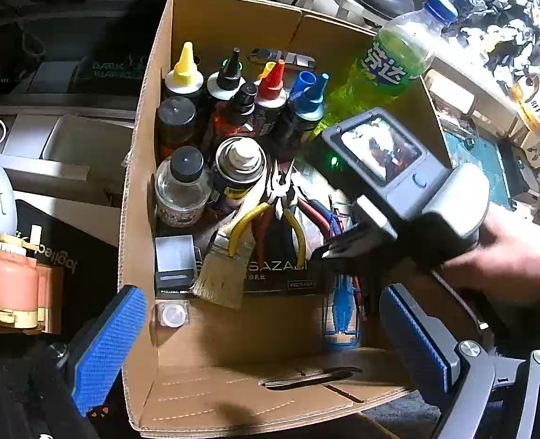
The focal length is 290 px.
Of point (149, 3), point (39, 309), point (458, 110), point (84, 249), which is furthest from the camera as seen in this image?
point (458, 110)

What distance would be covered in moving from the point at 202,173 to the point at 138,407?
164mm

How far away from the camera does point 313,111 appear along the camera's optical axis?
0.265 meters

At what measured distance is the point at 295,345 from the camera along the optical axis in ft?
0.968

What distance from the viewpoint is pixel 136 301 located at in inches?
4.05

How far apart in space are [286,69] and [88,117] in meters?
0.315

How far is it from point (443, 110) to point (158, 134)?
1.894 ft

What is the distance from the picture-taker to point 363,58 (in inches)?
9.98

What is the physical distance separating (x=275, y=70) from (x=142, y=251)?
0.186 metres

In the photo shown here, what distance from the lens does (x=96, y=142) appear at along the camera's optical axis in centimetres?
35.9

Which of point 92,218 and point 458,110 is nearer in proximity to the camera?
point 92,218

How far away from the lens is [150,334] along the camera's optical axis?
0.715ft

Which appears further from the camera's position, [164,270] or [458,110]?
[458,110]

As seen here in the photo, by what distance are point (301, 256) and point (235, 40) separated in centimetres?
24.5

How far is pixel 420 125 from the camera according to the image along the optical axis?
0.874 feet

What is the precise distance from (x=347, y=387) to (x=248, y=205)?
0.204 m

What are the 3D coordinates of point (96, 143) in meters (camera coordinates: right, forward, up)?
(-0.253, 0.358, 0.109)

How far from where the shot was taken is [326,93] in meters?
0.338

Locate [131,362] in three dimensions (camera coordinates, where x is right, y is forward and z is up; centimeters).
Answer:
(-7.7, 13.6, -8.2)

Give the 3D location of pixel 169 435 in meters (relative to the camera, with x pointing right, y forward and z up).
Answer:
(-0.051, 0.114, -0.114)

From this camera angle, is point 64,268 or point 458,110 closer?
point 64,268

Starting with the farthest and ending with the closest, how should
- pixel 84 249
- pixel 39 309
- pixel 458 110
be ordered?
pixel 458 110 → pixel 84 249 → pixel 39 309

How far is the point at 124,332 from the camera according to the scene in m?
0.091
